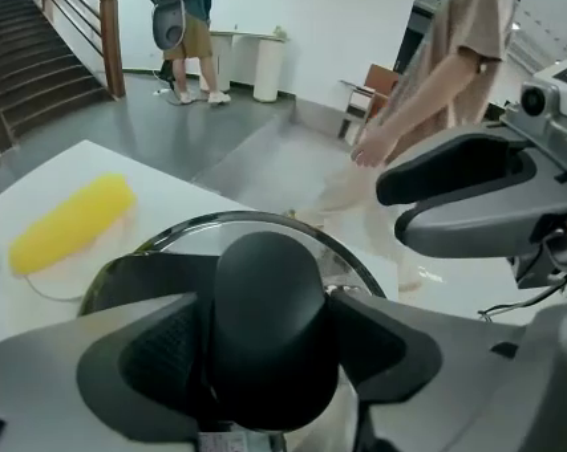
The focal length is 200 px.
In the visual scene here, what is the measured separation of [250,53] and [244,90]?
0.492 m

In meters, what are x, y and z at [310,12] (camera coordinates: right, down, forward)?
(0.374, -2.396, 1.528)

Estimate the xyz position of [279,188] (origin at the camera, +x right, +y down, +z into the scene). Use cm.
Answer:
(-2.9, -28.7, 153.4)

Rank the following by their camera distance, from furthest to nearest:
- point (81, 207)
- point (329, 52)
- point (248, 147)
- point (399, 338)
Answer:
1. point (329, 52)
2. point (248, 147)
3. point (81, 207)
4. point (399, 338)

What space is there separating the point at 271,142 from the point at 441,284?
6.317 feet

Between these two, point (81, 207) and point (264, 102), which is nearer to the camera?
point (81, 207)

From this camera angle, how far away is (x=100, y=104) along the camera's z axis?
143.5 cm

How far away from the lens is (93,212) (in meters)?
0.164

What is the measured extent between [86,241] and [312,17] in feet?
9.265

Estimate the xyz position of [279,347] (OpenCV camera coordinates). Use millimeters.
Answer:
(-1, 60, 93)

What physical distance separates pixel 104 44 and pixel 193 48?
1084 mm

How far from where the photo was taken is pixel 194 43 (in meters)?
1.276

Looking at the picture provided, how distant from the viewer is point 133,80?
81.63 inches

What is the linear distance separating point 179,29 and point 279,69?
1.143m

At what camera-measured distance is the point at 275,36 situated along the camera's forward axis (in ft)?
5.016

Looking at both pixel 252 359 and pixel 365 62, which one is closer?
pixel 252 359

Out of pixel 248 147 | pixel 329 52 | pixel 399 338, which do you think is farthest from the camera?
pixel 329 52

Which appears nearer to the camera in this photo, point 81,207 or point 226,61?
point 81,207

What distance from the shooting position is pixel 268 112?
6.108 feet

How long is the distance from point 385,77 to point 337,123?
0.793 meters

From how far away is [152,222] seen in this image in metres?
0.213

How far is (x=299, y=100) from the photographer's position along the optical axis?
2.260m

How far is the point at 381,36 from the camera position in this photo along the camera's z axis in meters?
1.563
